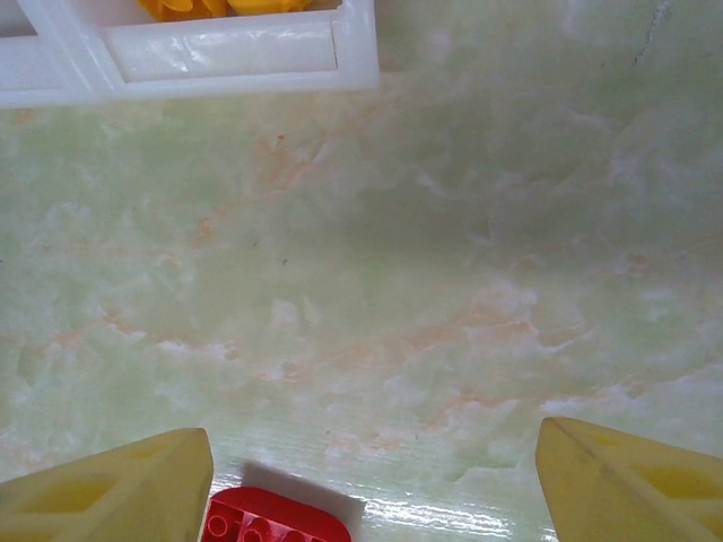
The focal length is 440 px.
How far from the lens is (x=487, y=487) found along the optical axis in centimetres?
18.7

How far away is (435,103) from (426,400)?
0.428 feet

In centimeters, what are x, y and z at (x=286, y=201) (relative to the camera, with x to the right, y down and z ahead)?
(-3.6, -3.3, 20.4)

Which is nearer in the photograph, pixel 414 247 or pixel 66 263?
pixel 414 247

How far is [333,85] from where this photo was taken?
17.1 cm

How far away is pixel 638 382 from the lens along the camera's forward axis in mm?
177

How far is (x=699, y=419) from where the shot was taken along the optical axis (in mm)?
173

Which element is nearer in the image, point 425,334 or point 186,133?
point 425,334

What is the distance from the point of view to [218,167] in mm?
210

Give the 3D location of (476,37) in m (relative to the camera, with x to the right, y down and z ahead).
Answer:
(0.049, -0.102, 0.190)

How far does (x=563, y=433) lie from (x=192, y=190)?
191 mm

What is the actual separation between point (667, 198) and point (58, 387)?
29.8 cm

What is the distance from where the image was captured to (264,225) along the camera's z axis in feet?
0.675

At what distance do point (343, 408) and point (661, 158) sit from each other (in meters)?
0.170

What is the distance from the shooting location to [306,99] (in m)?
0.203

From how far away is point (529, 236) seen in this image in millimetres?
186

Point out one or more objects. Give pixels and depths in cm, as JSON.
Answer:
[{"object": "worktop", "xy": [429, 282], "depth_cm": 19.2}]

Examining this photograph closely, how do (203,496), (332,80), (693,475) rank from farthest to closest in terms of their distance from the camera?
(332,80)
(203,496)
(693,475)
